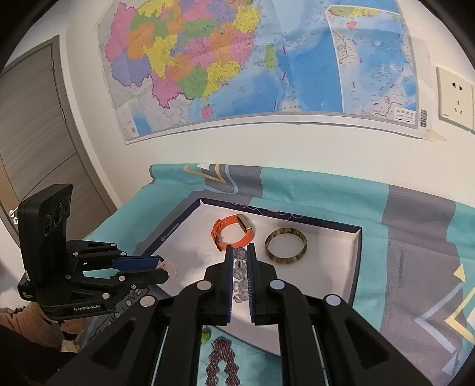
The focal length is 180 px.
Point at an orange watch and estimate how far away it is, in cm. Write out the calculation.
Position in the image: (238, 219)
Edges: (212, 238), (251, 227)
Size in the image = √((251 − 212)² + (238 − 227)²) = 41 px
Real size ≈ 6.2 cm
Distance = focal length × real size ÷ size in the image = 180 × 6.2 ÷ 41 = 27.2 cm
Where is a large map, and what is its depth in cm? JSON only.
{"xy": [182, 63], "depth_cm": 29.9}
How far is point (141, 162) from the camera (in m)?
0.663
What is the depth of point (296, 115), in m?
0.272
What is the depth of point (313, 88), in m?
0.226
